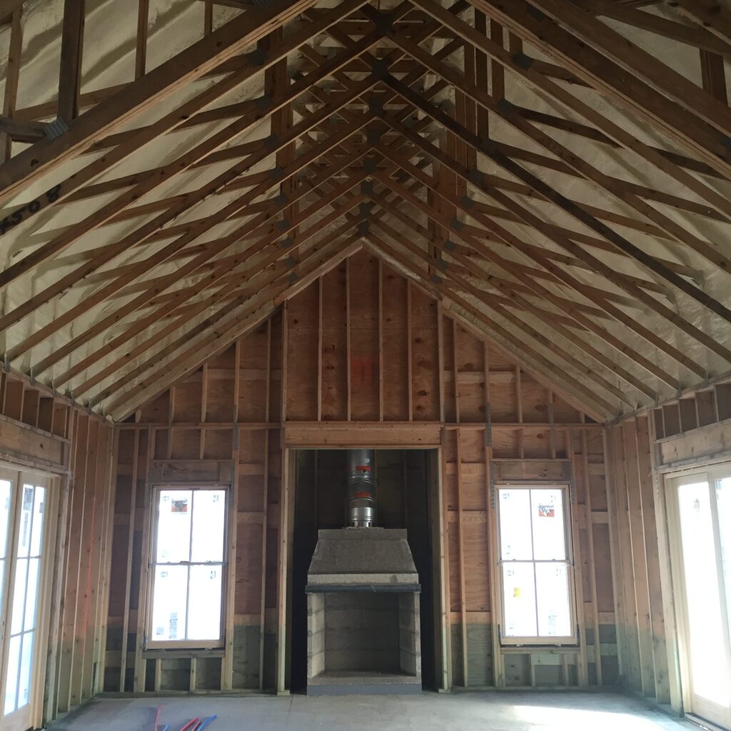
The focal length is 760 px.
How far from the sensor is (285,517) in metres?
9.61

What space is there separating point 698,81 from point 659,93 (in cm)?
48

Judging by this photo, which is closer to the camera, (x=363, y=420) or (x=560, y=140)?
(x=560, y=140)

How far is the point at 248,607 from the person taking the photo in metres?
9.47

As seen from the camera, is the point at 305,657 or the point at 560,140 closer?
the point at 560,140

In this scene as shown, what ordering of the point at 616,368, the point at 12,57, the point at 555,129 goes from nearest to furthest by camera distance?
the point at 12,57, the point at 555,129, the point at 616,368

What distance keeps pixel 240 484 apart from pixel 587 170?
19.9 ft

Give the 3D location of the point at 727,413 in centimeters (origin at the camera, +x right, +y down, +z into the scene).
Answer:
(335, 44, 705)

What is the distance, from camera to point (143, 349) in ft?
27.3

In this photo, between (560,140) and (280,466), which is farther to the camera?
(280,466)

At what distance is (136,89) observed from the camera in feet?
14.0

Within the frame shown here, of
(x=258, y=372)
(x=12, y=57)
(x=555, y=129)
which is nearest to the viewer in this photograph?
(x=12, y=57)

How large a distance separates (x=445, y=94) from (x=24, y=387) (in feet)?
16.5

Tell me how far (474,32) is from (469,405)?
19.0 feet

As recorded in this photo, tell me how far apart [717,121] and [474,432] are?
6.28 meters

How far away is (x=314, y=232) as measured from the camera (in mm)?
8094

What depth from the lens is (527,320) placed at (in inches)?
383

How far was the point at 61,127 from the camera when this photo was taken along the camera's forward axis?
4133 mm

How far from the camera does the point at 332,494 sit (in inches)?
455

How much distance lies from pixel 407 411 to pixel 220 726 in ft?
14.1

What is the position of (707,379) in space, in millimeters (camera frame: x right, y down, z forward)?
(3252, 132, 7258)

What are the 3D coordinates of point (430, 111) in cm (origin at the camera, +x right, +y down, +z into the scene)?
(55, -214, 644)

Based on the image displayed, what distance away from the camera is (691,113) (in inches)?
184
